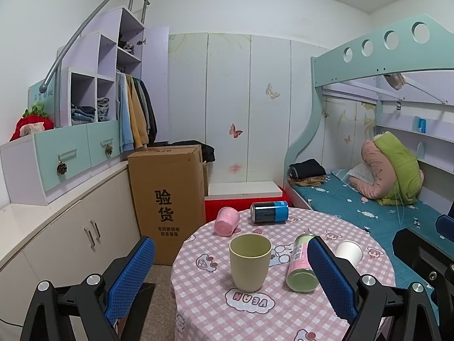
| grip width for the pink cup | 0.060 meters. |
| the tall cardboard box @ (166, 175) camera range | 1.144 meters. |
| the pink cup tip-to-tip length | 0.086 meters. |
